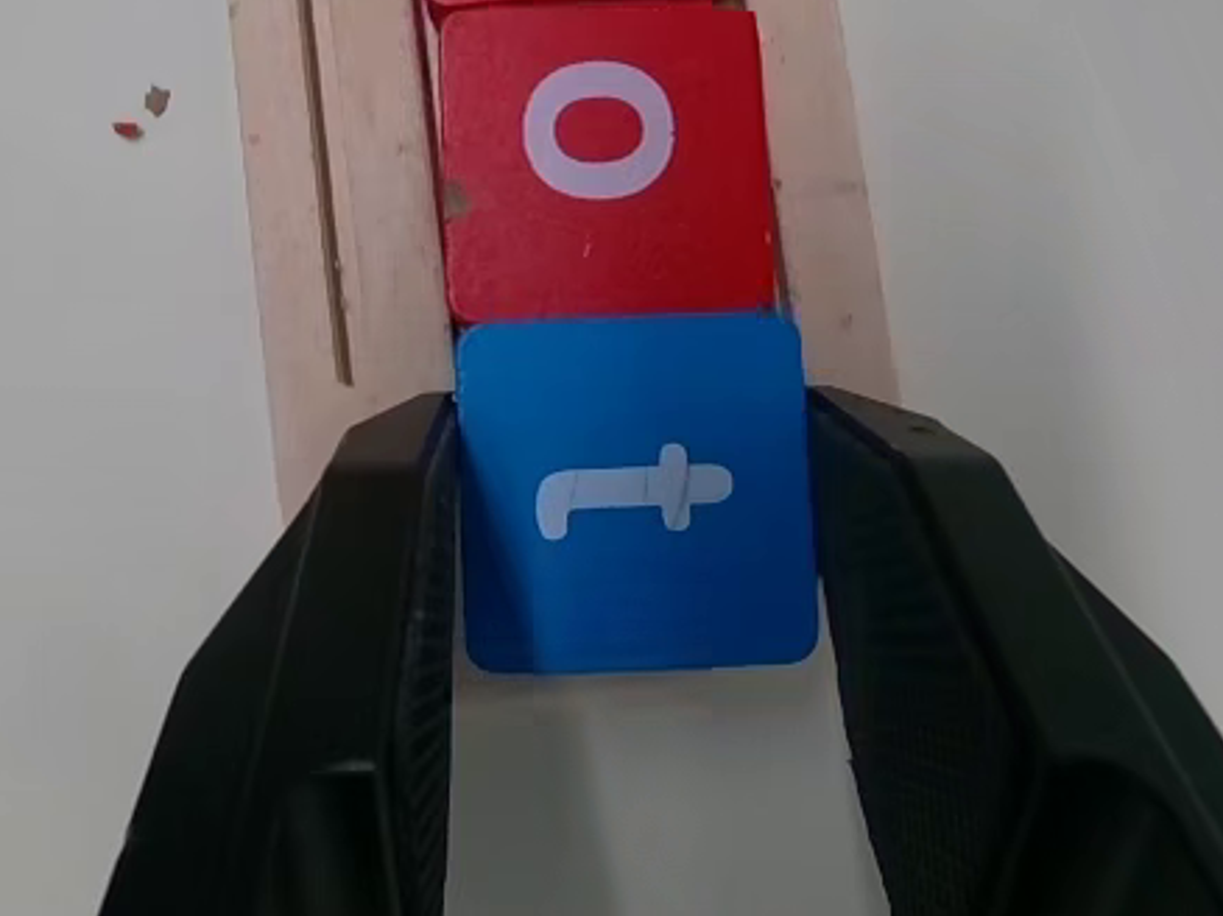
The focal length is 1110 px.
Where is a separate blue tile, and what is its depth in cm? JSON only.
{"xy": [635, 448], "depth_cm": 9.4}
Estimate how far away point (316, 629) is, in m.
0.067
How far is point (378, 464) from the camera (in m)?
0.081
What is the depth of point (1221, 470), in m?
0.122
